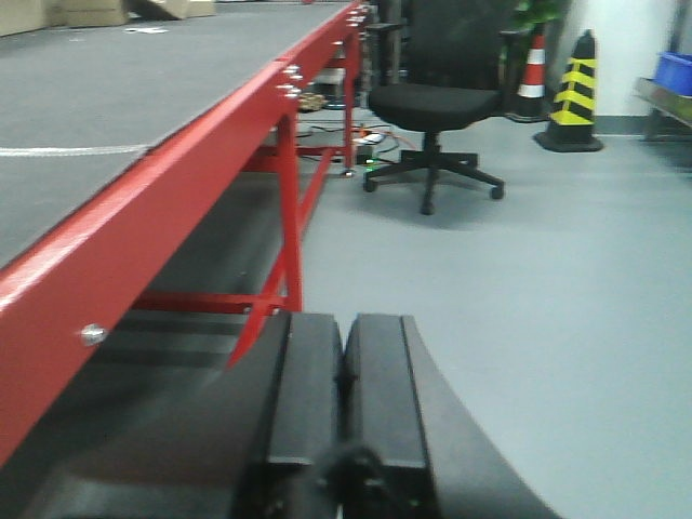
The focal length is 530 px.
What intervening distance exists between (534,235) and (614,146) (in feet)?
4.08

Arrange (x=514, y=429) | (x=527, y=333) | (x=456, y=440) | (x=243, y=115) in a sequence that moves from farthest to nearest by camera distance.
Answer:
(x=527, y=333) → (x=514, y=429) → (x=243, y=115) → (x=456, y=440)

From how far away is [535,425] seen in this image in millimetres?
1241

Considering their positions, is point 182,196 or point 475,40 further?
point 475,40

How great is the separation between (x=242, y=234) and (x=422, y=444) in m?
2.07

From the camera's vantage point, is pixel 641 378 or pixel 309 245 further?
pixel 309 245

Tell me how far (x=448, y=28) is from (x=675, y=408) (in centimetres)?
172.7

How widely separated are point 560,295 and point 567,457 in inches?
25.45

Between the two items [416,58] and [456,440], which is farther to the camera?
[416,58]

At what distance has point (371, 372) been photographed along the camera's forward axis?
0.330 ft

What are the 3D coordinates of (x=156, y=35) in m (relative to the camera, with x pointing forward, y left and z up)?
(1.512, 0.499, 0.560)

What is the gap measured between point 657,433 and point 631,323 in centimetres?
42.1

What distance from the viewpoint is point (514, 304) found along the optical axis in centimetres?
166.1

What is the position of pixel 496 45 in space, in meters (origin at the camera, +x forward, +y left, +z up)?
(2.285, -0.689, 0.801)

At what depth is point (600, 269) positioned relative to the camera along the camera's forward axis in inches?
71.84

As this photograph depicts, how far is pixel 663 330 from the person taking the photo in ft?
5.03

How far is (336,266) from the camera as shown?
188.6 centimetres

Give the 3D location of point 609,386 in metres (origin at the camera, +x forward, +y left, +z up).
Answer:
(1.343, -0.684, -0.378)

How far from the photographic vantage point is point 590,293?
1.71 m

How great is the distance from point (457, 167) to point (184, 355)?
1474mm

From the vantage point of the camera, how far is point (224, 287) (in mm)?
1775

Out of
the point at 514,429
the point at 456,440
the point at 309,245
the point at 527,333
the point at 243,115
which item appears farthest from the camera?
the point at 309,245

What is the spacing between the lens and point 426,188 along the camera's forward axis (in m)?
2.30
